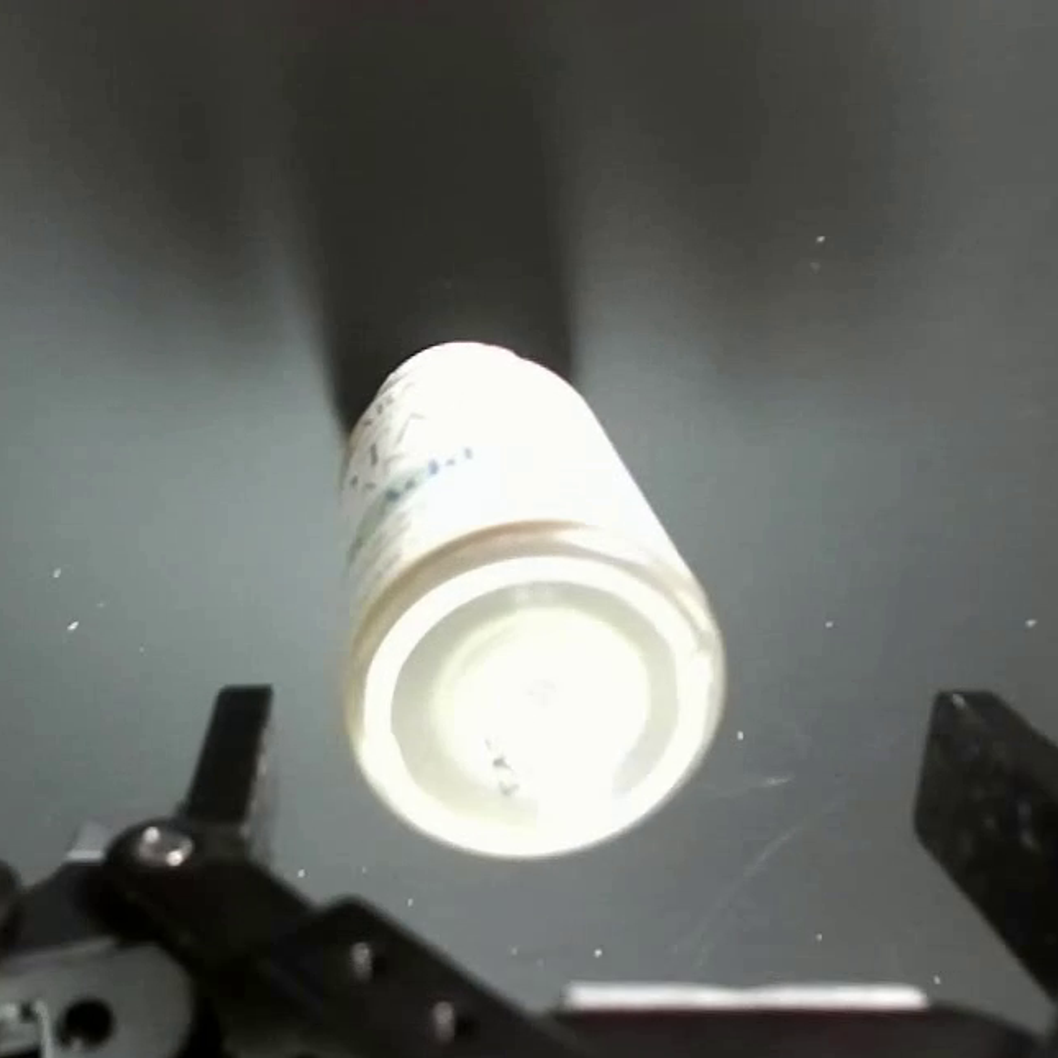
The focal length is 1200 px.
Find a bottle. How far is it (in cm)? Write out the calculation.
Position in the image: (532, 658)
Opposite edges: (351, 600), (707, 600)
Span in the image = 707 − 351 = 356 px
Real span ≈ 4.7 cm
Distance from the camera = focal length × real span / span in the image = 1200 × 4.7 / 356 = 15.8 cm
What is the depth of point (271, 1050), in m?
0.093
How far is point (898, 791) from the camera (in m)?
0.296
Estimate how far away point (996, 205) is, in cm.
23.8
